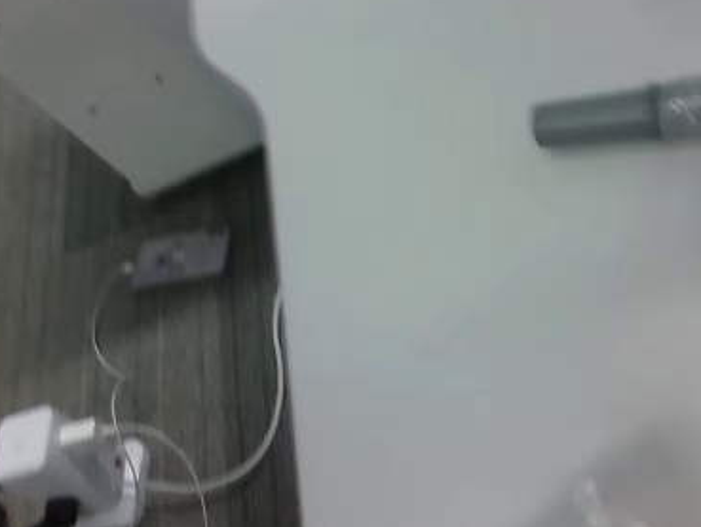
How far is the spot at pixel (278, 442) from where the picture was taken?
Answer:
The spot at pixel (278, 442) sits about 1.358 m away.
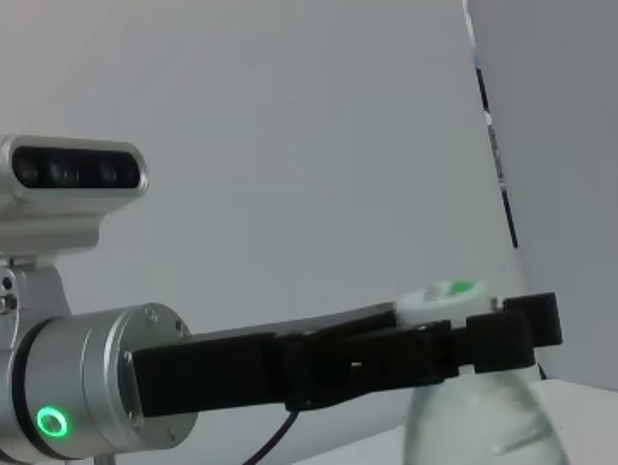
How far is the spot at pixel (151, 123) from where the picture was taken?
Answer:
The spot at pixel (151, 123) sits about 0.809 m away.
